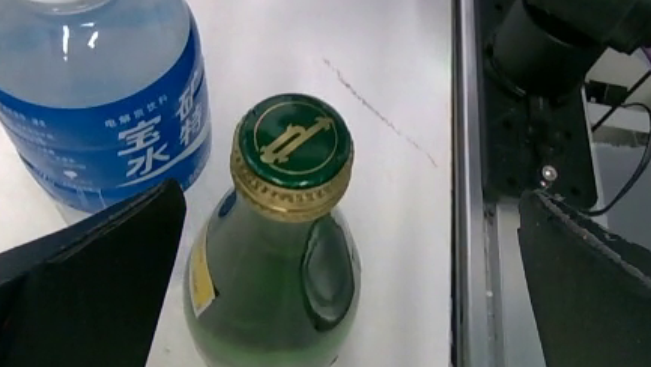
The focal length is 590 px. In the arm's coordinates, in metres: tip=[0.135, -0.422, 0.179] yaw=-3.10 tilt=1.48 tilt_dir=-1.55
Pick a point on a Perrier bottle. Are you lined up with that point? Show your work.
Perrier bottle: pixel (272, 283)
Spot straight below the gripper: (348, 200)
Offset right in the picture ~ -0.018 m
Offset up in the picture ~ -0.012 m
Picture right, in the arm's axes = (cos(yaw), sin(yaw)) = (cos(-3.10), sin(-3.10)) = (-0.999, -0.042)
Picture up, in the arm's axes = (-sin(yaw), cos(yaw)) = (0.042, -0.999)
Move = offset right * picture right + offset up * picture up = -0.018 * (-0.999, -0.042) + (-0.012) * (0.042, -0.999) = (0.017, 0.013) m
Target = tip + move = (0.135, -0.422) + (0.017, 0.013) = (0.152, -0.409) m
Distance to move = sqrt(0.017**2 + 0.013**2) = 0.021 m
Lined up (within 0.02 m)? 0.021 >= 0.02, so no
